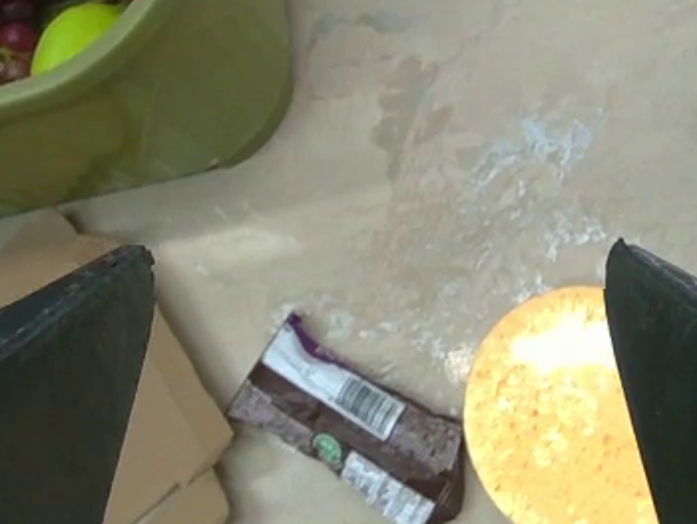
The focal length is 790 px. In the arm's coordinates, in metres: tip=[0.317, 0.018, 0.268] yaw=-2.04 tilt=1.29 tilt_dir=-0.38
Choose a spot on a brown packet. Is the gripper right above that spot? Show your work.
Brown packet: pixel (391, 447)
Where the gripper would land: (524, 390)
Gap right in the picture ≈ -0.066 m
Gap up in the picture ≈ -0.021 m
Picture right, in the arm's axes = (cos(yaw), sin(yaw)) = (cos(-2.04), sin(-2.04)) = (-0.452, -0.892)
Picture up, in the arm's axes = (-sin(yaw), cos(yaw)) = (0.892, -0.452)
Move = gap right · picture right + gap up · picture up = -0.066 · (-0.452, -0.892) + (-0.021) · (0.892, -0.452) = (0.011, 0.068) m
Target = tip + move = (0.317, 0.018) + (0.011, 0.068) = (0.328, 0.086) m
Length of the move = √(0.011² + 0.068²) = 0.069 m
Lined up (within 0.02 m)? 0.069 ≥ 0.02, so no
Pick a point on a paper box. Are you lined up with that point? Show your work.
Paper box: pixel (170, 507)
Where the gripper would land: (524, 390)
Gap right in the picture ≈ -0.191 m
Gap up in the picture ≈ -0.048 m
Picture right, in the arm's axes = (cos(yaw), sin(yaw)) = (cos(-2.04), sin(-2.04)) = (-0.452, -0.892)
Picture up, in the arm's axes = (-sin(yaw), cos(yaw)) = (0.892, -0.452)
Move = gap right · picture right + gap up · picture up = -0.191 · (-0.452, -0.892) + (-0.048) · (0.892, -0.452) = (0.044, 0.192) m
Target = tip + move = (0.317, 0.018) + (0.044, 0.192) = (0.361, 0.210) m
Length of the move = √(0.044² + 0.192²) = 0.197 m
Lined up (within 0.02 m)? 0.197 ≥ 0.02, so no
